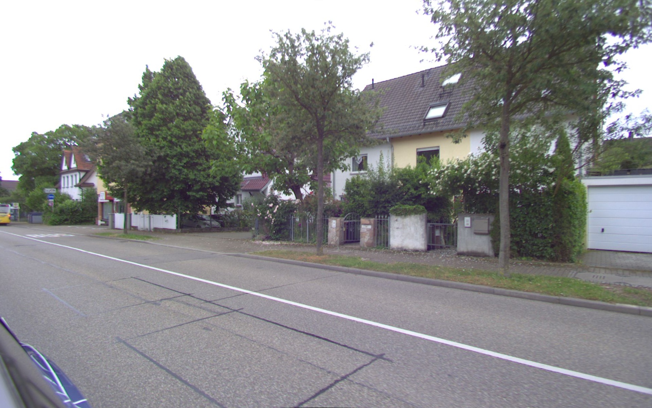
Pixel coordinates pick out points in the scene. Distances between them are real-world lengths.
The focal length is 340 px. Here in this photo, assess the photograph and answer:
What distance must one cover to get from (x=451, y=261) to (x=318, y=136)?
505cm

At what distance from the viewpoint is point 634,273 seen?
6.89m

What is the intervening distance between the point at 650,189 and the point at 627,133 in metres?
6.17

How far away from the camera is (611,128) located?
7295 millimetres

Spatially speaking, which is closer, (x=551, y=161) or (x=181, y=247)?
(x=551, y=161)

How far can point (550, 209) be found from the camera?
8.70 meters

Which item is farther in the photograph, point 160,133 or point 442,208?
point 160,133

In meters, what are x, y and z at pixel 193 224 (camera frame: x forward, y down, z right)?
(24.97, 1.58, -9.41)

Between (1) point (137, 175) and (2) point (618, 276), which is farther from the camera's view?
(1) point (137, 175)

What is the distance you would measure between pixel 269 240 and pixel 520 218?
9988 millimetres

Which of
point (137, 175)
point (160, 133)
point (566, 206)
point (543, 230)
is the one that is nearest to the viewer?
point (566, 206)

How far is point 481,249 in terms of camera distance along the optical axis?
383 inches

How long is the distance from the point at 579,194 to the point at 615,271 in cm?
232

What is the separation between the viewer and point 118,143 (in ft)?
65.2

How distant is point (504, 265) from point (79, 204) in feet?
155

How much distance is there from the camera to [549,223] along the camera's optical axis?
28.4 feet

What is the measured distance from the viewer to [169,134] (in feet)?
68.5

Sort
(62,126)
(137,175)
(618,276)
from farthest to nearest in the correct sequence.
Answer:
1. (62,126)
2. (137,175)
3. (618,276)

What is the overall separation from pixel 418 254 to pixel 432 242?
0.85 meters

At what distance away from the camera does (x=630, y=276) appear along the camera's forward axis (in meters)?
6.61

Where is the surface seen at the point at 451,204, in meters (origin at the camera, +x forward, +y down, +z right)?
(12.86, 0.04, 4.94)

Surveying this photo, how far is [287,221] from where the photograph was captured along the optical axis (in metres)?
15.6

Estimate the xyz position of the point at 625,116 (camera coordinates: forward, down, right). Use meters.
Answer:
(6.98, -1.74, 6.27)
